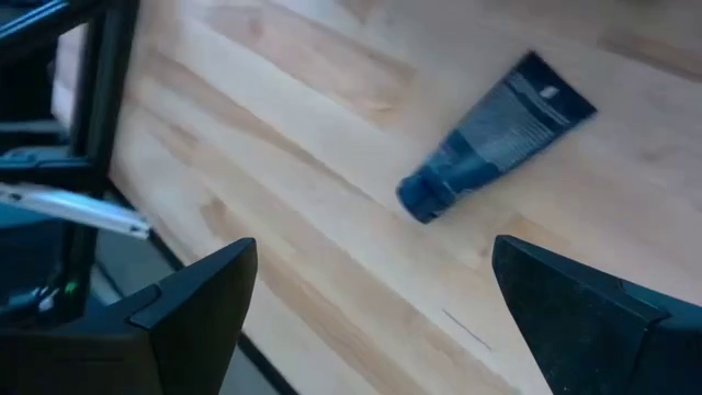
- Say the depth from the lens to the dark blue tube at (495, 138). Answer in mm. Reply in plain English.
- The range from the camera to the dark blue tube at (495, 138) is 188 mm.
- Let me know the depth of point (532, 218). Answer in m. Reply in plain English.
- Seen from the camera, point (532, 218) lies at a depth of 0.195 m.
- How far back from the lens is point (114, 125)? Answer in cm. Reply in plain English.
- Point (114, 125) sits 43.2 cm from the camera.
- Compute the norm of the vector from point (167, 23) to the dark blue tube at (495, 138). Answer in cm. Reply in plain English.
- Point (167, 23) and the dark blue tube at (495, 138) are 34.4 cm apart.
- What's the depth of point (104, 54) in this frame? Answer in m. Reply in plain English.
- From the viewpoint of this photo, point (104, 54) is 0.398 m away.
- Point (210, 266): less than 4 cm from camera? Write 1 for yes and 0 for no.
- 0
